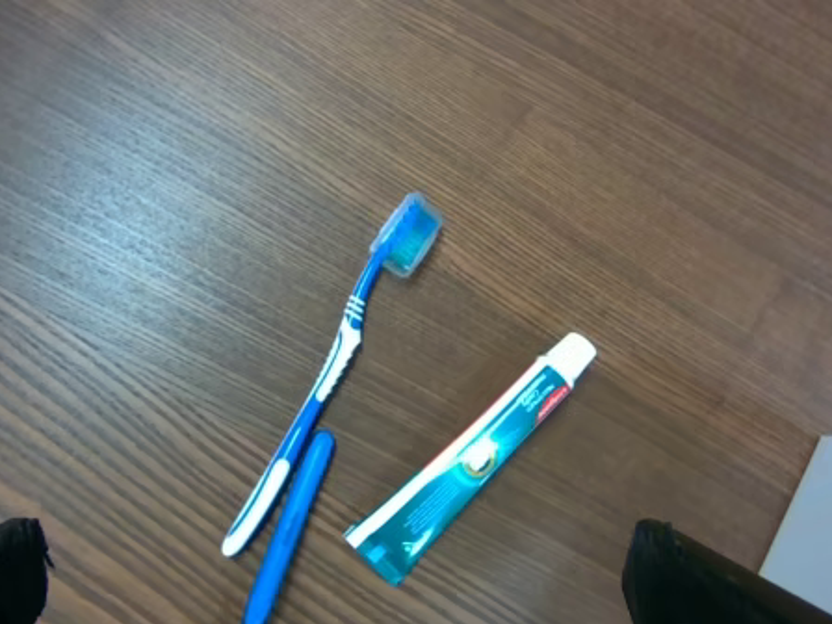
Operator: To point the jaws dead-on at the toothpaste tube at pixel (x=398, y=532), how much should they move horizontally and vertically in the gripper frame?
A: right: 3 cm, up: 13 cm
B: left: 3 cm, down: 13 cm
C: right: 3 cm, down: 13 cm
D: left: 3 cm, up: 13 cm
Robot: C: right: 3 cm, down: 13 cm
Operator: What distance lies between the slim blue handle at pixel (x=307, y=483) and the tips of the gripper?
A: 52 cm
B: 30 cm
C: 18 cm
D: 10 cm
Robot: C: 18 cm
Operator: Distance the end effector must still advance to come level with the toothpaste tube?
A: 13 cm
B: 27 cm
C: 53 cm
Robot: A: 13 cm
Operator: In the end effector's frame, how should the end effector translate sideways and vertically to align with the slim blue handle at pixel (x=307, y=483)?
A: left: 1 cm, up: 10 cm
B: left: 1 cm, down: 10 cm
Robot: B: left: 1 cm, down: 10 cm
